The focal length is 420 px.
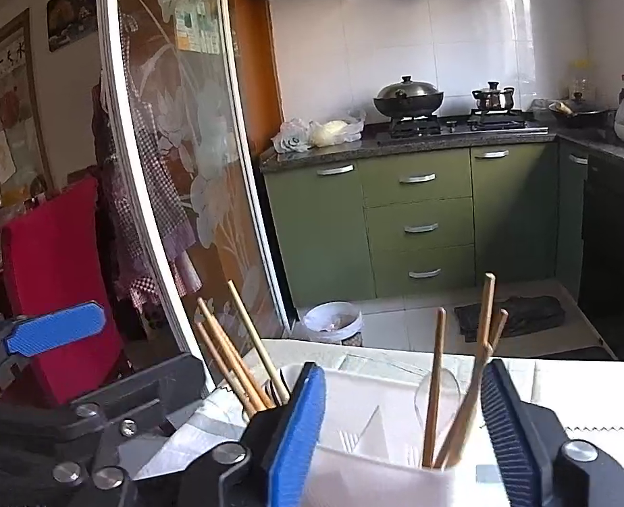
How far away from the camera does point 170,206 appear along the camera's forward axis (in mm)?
1084

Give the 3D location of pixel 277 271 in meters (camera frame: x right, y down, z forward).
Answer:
(-0.161, 0.080, 1.949)

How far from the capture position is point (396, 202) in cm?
176.0

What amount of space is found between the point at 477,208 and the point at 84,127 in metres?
2.506

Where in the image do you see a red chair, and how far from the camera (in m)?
[57, 287], 0.970 m

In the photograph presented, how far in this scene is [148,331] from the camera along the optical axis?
2.204 meters

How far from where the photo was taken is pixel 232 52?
1.524 m

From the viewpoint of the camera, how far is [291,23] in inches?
79.73

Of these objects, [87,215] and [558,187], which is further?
[558,187]

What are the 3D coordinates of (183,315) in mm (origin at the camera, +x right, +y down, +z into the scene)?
(-336, 153, 1031)

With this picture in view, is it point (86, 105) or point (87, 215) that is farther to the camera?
point (86, 105)

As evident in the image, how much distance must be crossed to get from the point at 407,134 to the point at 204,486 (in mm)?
1873

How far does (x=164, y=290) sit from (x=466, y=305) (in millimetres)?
1443

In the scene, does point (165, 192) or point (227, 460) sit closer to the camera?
point (227, 460)

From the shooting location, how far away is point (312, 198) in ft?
5.928

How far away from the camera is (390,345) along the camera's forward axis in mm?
1761

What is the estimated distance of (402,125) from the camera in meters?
1.880

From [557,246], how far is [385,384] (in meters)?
1.821
